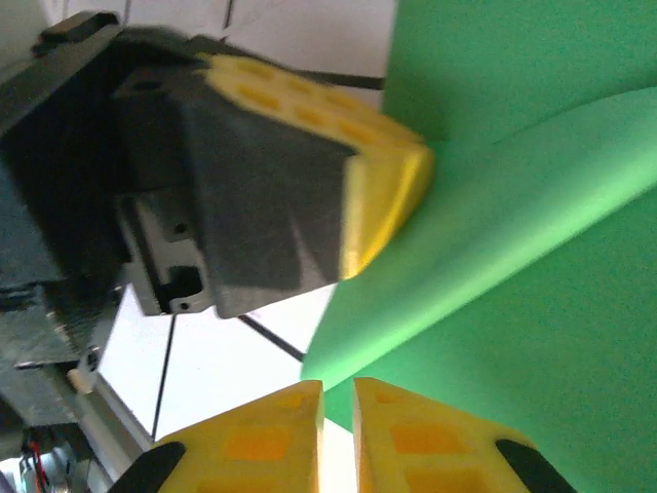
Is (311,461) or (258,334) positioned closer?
(311,461)

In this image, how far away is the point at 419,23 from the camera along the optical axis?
0.121m

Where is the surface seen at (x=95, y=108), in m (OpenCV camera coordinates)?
(-0.045, -0.028, 0.078)

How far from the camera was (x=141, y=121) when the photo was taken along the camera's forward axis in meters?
0.077

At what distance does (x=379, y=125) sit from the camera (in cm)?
10.7

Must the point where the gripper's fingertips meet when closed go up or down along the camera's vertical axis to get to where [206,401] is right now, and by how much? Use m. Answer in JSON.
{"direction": "down", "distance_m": 0.038}

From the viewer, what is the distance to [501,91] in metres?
0.106

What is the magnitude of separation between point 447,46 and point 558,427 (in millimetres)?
106

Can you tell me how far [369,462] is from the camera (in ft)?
0.199

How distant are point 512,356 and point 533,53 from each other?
7.8 cm

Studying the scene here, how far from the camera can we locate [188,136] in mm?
77

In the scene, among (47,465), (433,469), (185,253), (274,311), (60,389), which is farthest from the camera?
(47,465)

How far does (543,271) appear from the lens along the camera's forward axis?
101mm

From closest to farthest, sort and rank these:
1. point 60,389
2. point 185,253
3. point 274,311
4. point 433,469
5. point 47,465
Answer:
1. point 433,469
2. point 60,389
3. point 185,253
4. point 274,311
5. point 47,465

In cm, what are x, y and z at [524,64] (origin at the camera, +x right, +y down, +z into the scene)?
(5.0, -4.8, 10.3)

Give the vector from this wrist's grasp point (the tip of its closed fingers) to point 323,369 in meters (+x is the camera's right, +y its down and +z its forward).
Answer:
(-0.003, 0.003, 0.034)

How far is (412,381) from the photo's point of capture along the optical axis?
0.408ft

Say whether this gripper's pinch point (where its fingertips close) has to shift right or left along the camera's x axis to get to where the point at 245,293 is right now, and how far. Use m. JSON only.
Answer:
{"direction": "left", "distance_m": 0.023}

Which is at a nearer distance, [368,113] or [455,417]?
[455,417]

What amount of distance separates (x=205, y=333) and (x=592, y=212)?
0.536 feet

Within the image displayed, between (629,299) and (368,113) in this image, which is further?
(368,113)

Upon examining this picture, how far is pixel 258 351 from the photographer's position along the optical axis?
0.556 feet

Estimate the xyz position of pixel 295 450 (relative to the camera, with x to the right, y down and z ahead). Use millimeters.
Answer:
(-5, 31, 62)

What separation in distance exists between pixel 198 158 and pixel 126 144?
1.4cm

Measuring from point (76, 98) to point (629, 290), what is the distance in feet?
0.392

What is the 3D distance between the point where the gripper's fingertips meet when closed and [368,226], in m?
0.041
